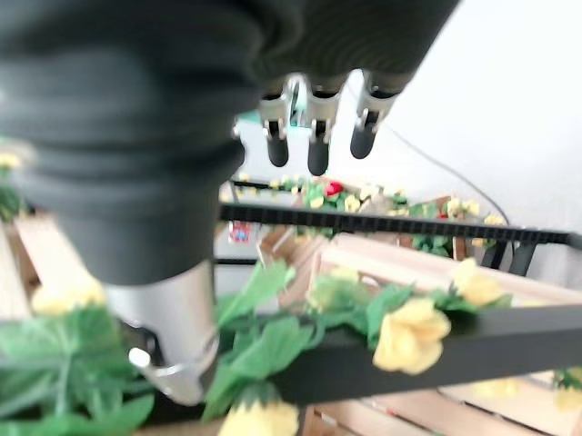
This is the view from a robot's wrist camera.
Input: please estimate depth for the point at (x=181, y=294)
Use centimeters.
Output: 7.0 cm.
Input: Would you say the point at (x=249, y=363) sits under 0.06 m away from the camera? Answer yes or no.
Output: no
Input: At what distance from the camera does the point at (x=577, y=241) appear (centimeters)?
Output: Its depth is about 68.0 cm.
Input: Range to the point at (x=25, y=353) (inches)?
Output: I'd say 3.6 in.
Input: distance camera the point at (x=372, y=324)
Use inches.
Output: I'd estimate 5.1 in.
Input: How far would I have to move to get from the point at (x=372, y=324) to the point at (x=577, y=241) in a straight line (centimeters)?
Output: That's roughly 87.1 cm.
